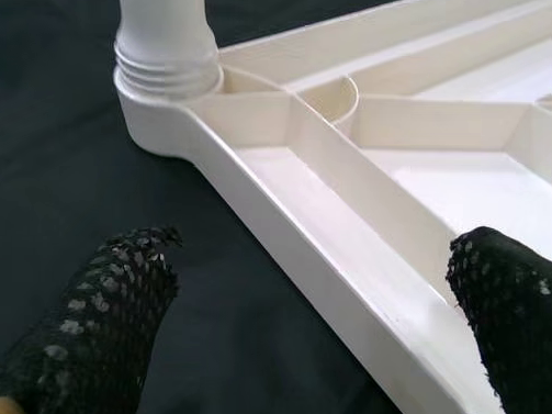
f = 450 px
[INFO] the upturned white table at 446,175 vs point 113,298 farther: upturned white table at 446,175
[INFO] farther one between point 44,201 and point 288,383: point 44,201
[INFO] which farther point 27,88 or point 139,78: point 27,88
